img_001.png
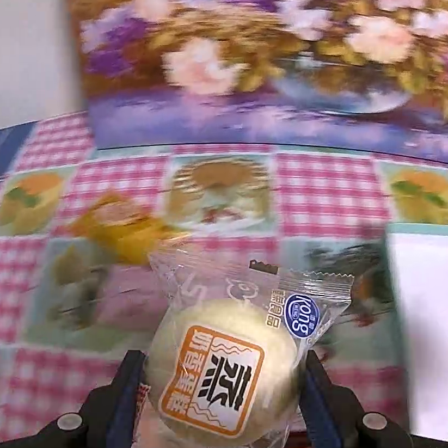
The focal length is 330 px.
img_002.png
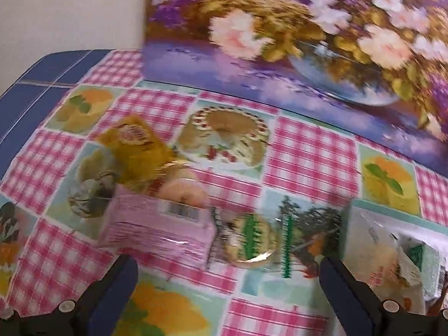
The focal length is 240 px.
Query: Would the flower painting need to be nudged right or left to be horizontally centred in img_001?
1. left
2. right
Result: 1
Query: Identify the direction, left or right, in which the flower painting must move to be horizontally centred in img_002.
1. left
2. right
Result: 1
